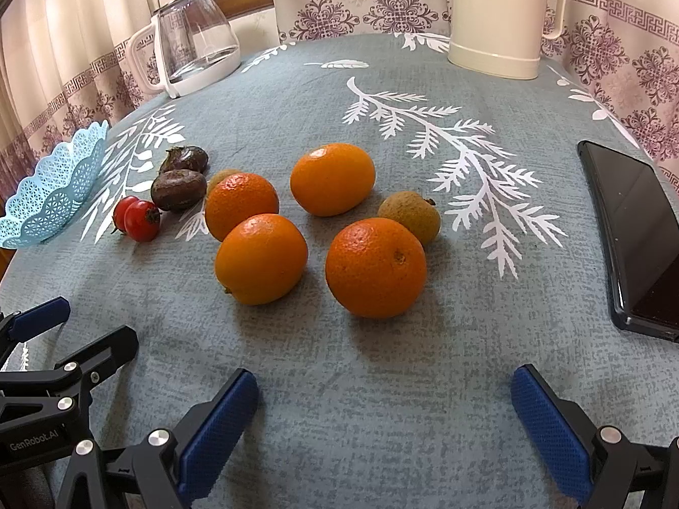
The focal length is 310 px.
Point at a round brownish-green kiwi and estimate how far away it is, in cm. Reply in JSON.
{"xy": [405, 207], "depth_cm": 13.2}
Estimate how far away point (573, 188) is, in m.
0.171
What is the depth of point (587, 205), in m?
0.162
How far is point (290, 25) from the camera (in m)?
0.436
